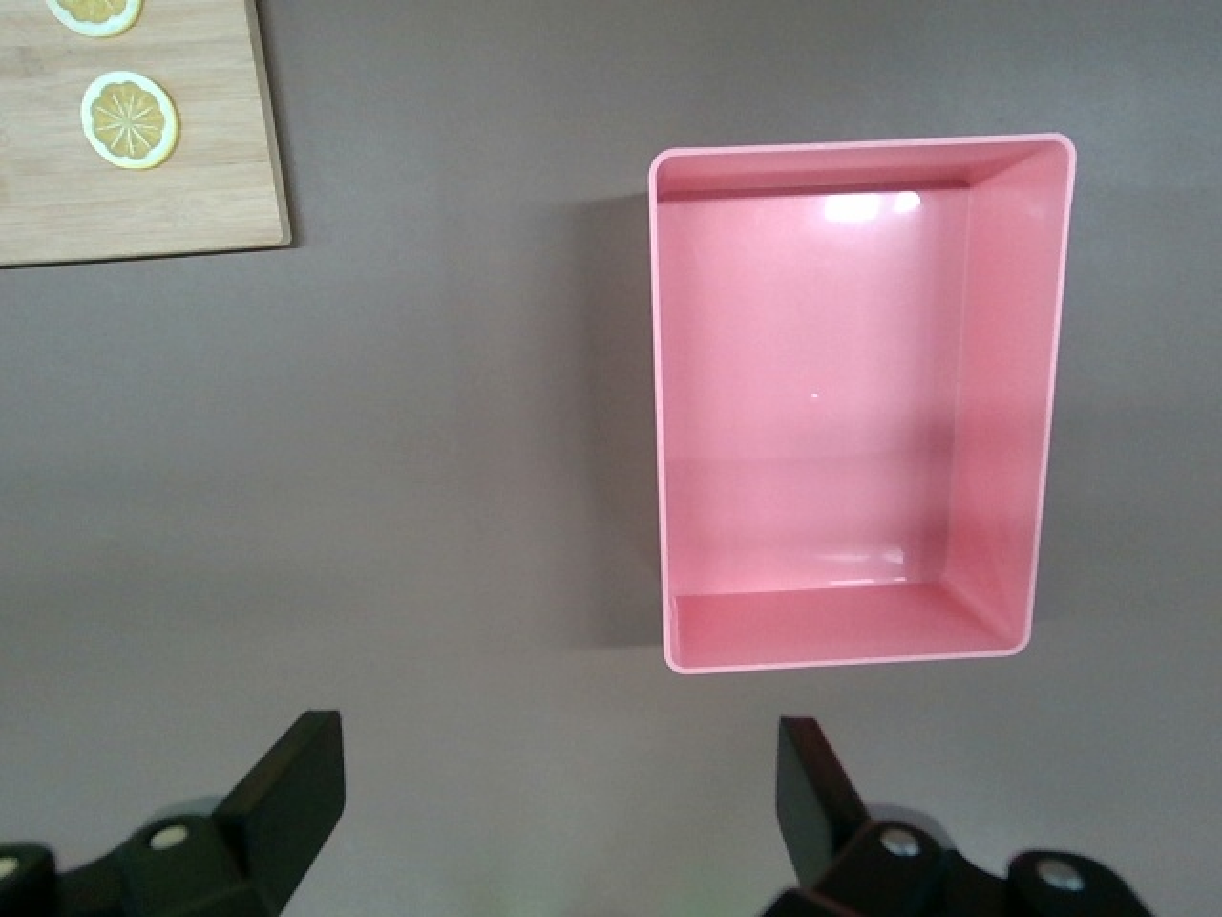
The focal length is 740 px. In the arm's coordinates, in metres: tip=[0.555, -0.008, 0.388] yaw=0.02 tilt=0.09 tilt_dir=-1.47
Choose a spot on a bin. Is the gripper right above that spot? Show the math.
Bin: at (854, 405)
Where the gripper would land: (591, 432)
Gap right in the image ≈ 0.193 m
Gap up in the image ≈ 0.017 m
Image right, in the arm's axes = (cos(yaw), sin(yaw)) = (cos(0.02), sin(0.02)) = (1.000, 0.020)
Image up, in the arm's axes = (-sin(yaw), cos(yaw)) = (-0.020, 1.000)
Move = gap right × image right + gap up × image up = 0.193 × (1.000, 0.020) + 0.017 × (-0.020, 1.000) = (0.193, 0.021) m
Target = tip + move = (0.555, -0.008) + (0.193, 0.021) = (0.748, 0.013) m
Length of the move = √(0.193² + 0.021²) = 0.194 m
Lined up (within 0.02 m)? 0.194 ≥ 0.02, so no
